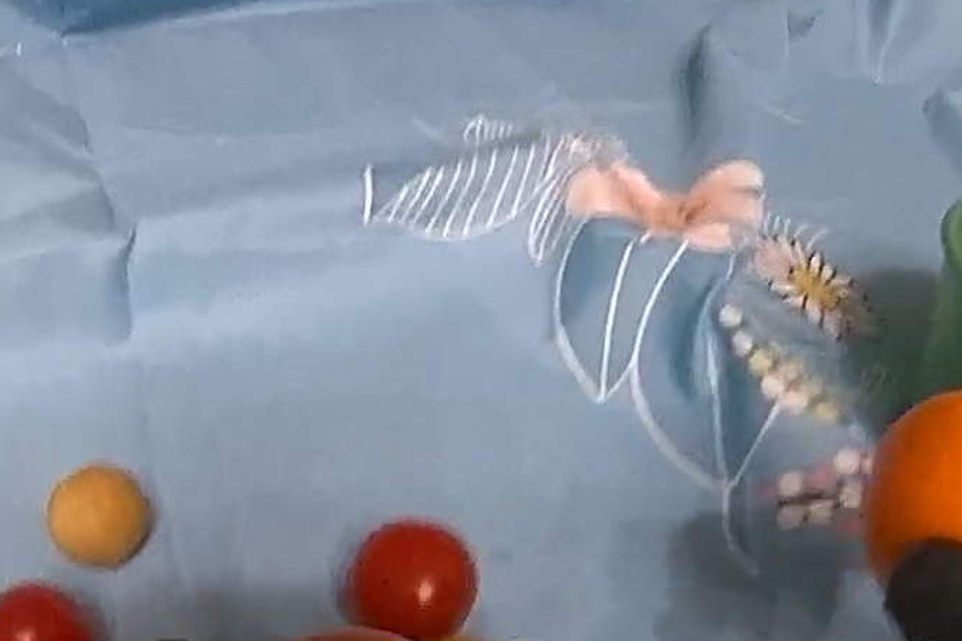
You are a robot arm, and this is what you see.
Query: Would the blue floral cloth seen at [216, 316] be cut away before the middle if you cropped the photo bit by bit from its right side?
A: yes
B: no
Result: B: no
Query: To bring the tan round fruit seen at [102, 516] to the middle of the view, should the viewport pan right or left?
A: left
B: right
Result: A: left
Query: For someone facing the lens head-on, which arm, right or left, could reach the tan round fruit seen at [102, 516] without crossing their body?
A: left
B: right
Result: B: right
